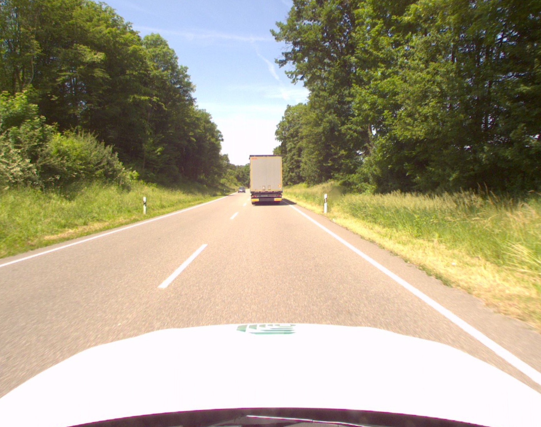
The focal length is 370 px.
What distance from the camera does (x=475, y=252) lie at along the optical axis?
854 cm

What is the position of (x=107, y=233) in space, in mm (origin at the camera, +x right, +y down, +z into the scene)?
(-5633, 642, 12547)

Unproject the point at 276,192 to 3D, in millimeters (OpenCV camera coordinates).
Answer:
(375, -1609, 27838)

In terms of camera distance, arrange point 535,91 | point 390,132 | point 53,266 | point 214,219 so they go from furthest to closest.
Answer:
point 390,132 > point 214,219 > point 535,91 > point 53,266

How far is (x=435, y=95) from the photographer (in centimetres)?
1360

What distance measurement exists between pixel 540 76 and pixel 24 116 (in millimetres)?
23661

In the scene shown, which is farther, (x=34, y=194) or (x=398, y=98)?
(x=34, y=194)

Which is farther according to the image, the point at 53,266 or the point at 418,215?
the point at 418,215

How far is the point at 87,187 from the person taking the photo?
2409 cm

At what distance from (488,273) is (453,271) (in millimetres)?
512

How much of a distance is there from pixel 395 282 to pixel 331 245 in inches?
139

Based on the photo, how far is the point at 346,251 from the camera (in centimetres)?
852

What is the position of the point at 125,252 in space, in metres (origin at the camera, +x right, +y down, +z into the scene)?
(-3.51, 0.89, 8.80)

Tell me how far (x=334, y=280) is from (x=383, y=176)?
17530 millimetres

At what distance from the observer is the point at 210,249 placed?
906cm

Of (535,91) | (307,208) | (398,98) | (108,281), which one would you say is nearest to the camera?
(108,281)

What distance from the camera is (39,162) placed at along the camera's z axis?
19.5m

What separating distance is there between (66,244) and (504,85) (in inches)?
535

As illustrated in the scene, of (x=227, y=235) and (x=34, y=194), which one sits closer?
(x=227, y=235)

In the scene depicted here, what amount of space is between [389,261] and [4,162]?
1959cm

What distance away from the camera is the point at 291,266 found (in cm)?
703

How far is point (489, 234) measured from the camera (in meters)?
8.31

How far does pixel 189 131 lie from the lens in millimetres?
69685
